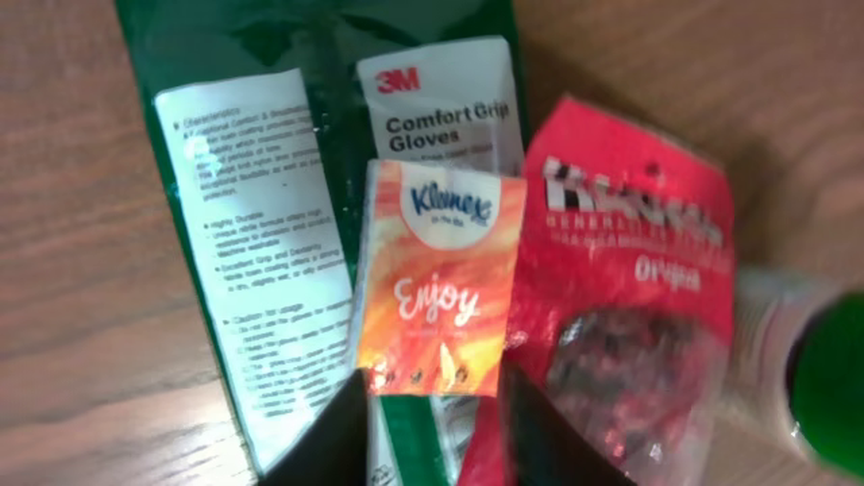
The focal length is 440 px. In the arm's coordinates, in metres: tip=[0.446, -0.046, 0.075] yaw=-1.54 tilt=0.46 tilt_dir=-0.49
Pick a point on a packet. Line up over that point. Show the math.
Packet: pixel (618, 328)
Going straight down, the gripper lands at: (396, 351)
Offset right in the picture ≈ 0.080 m
Offset up in the picture ≈ 0.003 m
Picture right, in the arm's axes = (cos(yaw), sin(yaw)) = (cos(-1.54), sin(-1.54)) = (0.031, -1.000)
Picture up, in the arm's axes = (-sin(yaw), cos(yaw)) = (1.000, 0.031)
Move = offset right · picture right + offset up · picture up = 0.080 · (0.031, -1.000) + 0.003 · (1.000, 0.031) = (0.005, -0.080) m
Goal = tip + move = (0.446, -0.046) + (0.005, -0.080) = (0.451, -0.126) m
Length of the move = √(0.005² + (-0.080)²) = 0.080 m
Lined up already (within 0.02 m)? 0.080 ≥ 0.02, so no
